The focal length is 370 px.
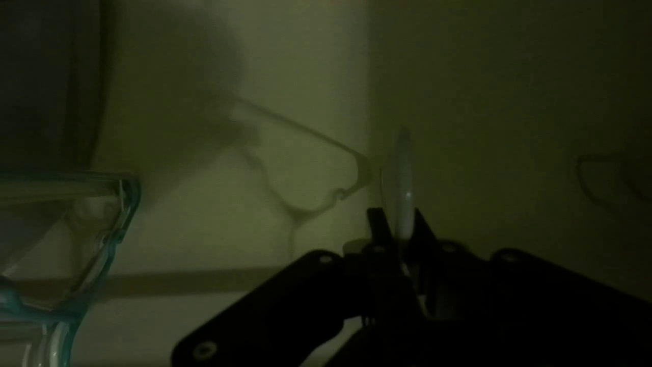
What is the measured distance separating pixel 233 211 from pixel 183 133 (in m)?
0.132

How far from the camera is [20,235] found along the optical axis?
0.415 meters

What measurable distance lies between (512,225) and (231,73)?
18.20 inches

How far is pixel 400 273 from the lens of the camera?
0.108 meters

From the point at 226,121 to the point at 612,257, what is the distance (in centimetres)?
59.2

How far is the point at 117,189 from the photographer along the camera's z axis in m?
0.458

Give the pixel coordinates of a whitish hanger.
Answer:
(405, 197)

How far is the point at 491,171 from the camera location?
54.0 cm

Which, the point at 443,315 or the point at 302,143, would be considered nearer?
the point at 443,315

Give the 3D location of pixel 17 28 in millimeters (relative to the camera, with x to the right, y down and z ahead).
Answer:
(-319, -160, 384)

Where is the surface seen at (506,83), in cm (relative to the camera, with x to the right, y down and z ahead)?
(25.4, -14.6, 53.7)

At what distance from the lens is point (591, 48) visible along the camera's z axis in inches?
21.17

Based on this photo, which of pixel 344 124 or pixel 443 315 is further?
pixel 344 124

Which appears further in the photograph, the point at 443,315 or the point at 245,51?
the point at 245,51

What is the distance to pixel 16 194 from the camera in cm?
30.2

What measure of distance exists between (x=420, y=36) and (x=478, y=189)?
0.236m

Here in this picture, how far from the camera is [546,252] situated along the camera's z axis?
543 mm

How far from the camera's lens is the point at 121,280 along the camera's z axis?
53.8 cm
